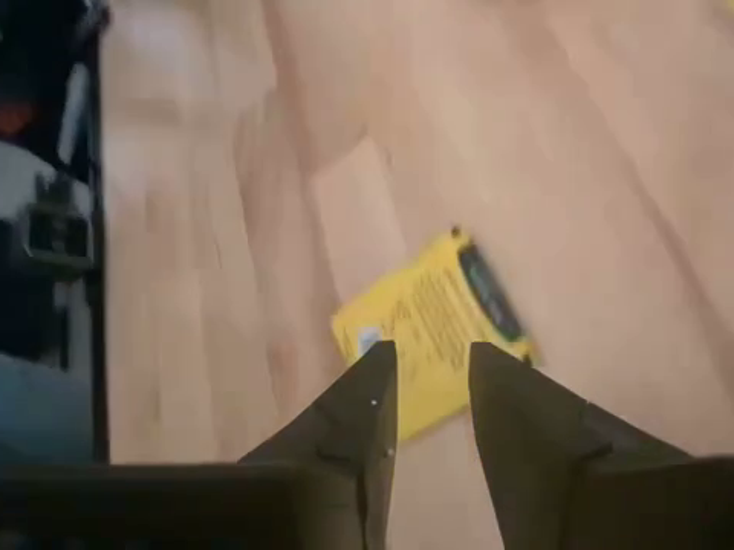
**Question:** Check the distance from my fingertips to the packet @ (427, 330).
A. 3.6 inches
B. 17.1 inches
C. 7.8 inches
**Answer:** A

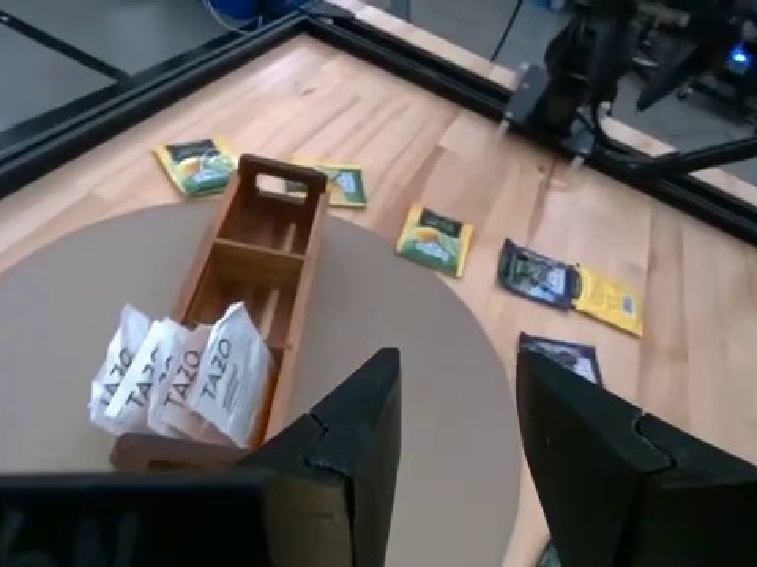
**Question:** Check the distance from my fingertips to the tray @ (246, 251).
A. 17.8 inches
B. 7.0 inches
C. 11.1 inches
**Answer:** C

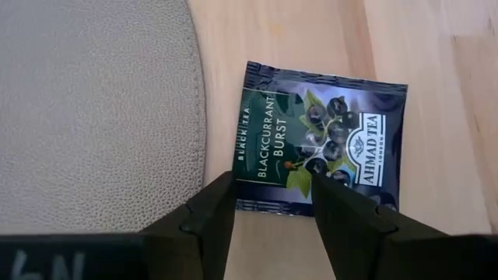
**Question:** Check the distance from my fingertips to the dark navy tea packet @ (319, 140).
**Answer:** 1.1 inches

